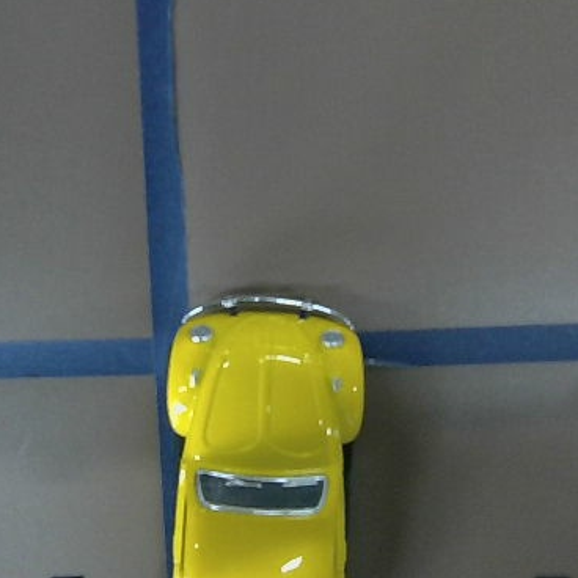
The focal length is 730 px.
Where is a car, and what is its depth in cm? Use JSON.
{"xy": [258, 552], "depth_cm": 15.7}
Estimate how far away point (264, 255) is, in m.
0.190
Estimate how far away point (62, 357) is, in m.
0.197
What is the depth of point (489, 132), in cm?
18.4
